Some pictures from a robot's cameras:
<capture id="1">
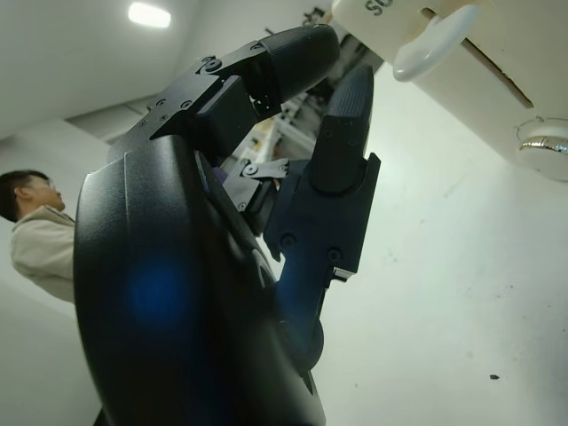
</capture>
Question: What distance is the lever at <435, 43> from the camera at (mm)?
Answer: 110 mm

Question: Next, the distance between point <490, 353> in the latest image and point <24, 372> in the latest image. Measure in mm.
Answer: 2880 mm

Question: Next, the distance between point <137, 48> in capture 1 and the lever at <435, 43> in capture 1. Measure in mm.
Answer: 3910 mm

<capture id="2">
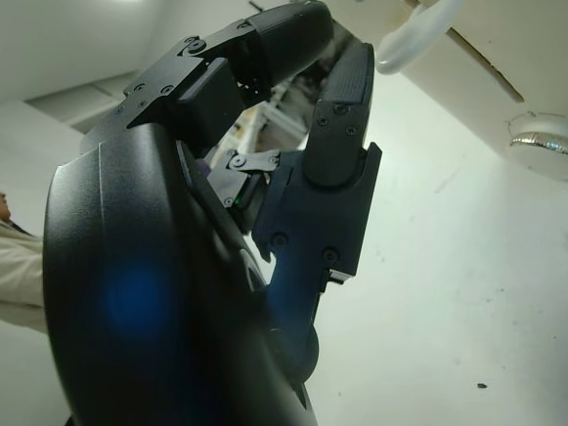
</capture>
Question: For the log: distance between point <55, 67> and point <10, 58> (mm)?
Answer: 451 mm

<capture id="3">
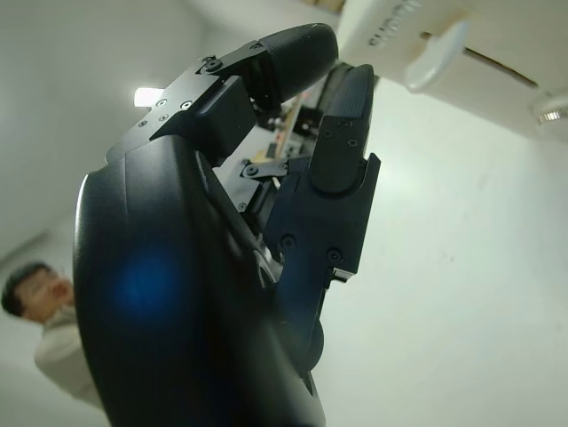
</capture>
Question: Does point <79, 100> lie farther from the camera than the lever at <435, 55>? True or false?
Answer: True

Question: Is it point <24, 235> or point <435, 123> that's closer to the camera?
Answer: Point <435, 123>

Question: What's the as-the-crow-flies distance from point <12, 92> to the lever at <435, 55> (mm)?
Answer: 3246 mm

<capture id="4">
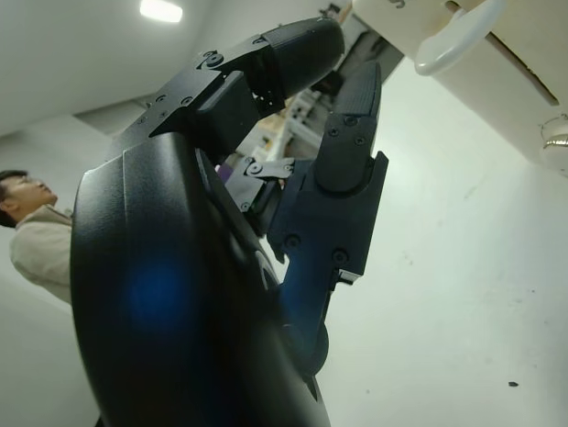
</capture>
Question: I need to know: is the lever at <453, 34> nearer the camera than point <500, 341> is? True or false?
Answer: True

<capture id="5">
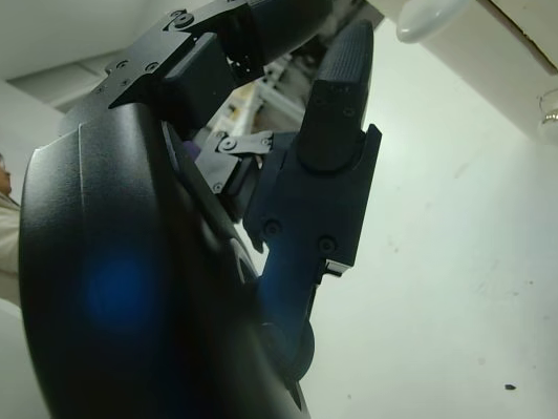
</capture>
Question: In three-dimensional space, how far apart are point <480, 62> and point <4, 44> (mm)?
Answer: 3793 mm

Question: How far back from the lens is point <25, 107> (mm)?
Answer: 2830 mm

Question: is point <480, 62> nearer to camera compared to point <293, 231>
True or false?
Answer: False

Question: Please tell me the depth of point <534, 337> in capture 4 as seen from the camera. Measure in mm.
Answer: 163 mm

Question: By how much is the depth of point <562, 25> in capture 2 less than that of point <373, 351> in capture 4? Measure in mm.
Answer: 158 mm

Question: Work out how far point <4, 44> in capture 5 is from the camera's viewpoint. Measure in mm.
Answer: 2542 mm

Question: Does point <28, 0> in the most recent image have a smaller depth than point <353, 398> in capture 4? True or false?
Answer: False

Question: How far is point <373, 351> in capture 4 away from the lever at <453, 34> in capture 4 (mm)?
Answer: 251 mm

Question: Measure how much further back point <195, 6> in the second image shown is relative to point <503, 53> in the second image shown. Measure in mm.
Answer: 3309 mm

